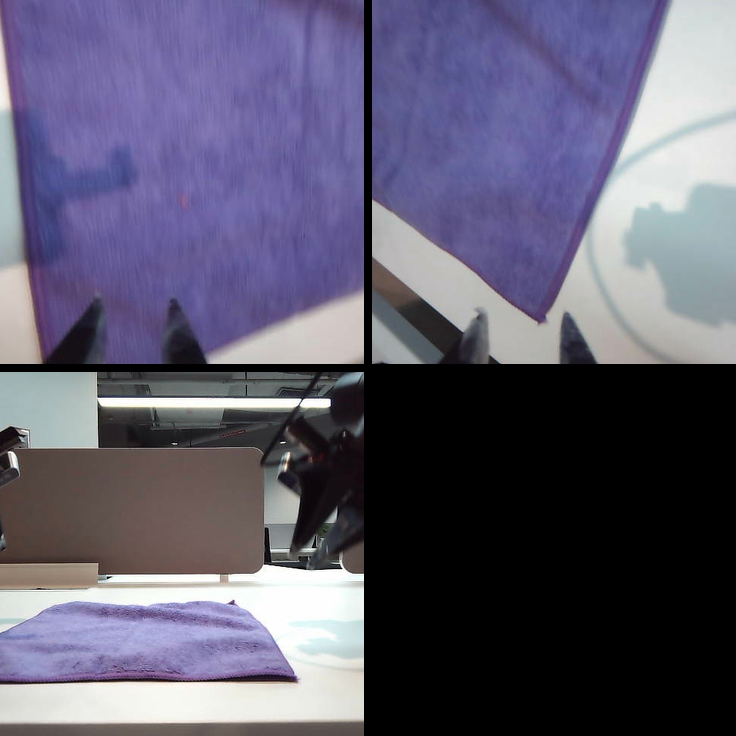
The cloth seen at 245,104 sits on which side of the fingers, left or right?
From what I can see, right.
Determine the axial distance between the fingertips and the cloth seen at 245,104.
13.0 cm ahead.
